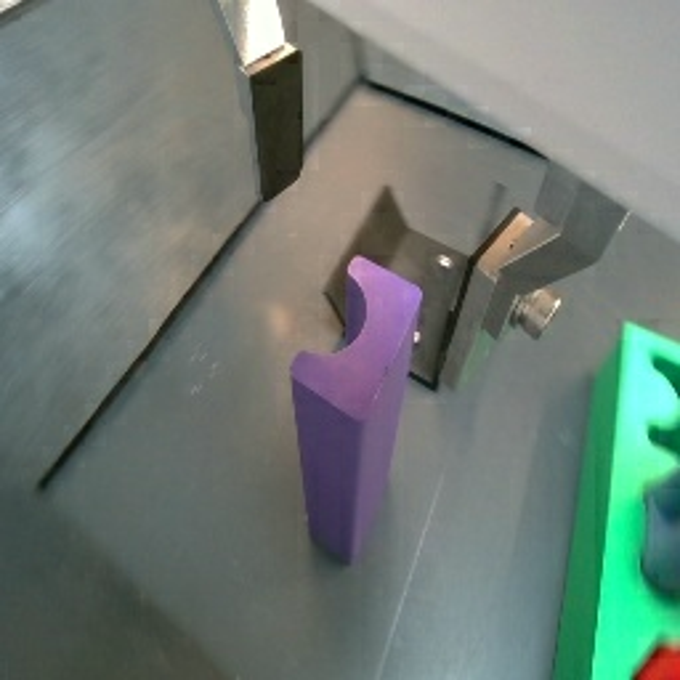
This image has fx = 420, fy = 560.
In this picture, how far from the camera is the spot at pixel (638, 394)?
27.9 centimeters
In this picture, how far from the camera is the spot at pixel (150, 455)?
31.4 centimeters
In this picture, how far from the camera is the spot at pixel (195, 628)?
26.2 centimeters
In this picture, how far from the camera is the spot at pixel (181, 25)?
39.5 centimeters
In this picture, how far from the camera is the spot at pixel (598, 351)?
35.7 centimeters
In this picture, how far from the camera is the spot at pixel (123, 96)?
35.7 centimeters
